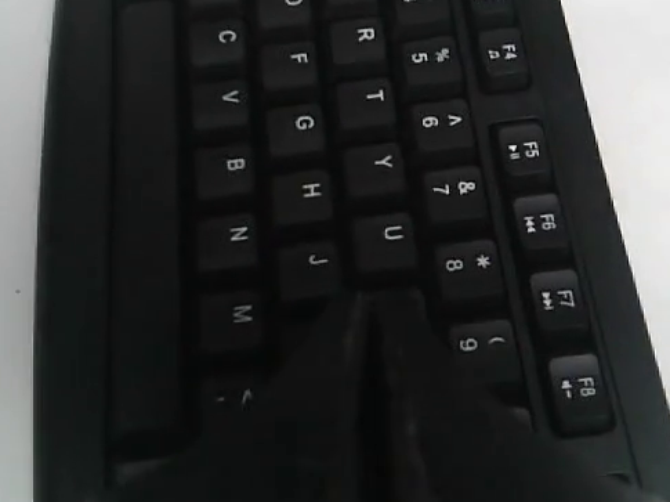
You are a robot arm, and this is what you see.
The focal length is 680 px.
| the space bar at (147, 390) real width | 17 millimeters |
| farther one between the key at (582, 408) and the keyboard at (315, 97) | the keyboard |
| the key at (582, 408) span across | 12 millimeters |
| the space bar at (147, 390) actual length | 118 millimeters |
